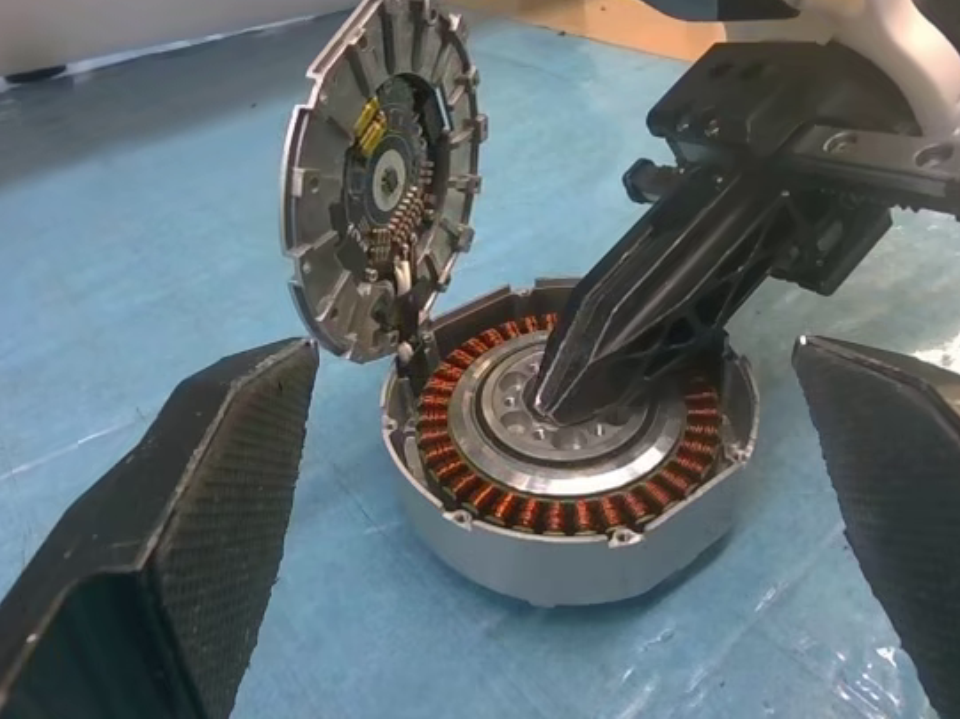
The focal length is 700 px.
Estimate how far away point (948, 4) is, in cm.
16.2
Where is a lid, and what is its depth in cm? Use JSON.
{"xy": [387, 134], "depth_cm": 17.1}
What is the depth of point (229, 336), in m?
0.263
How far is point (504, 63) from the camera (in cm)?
50.9
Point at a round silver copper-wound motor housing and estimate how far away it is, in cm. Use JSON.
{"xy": [588, 513], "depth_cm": 15.5}
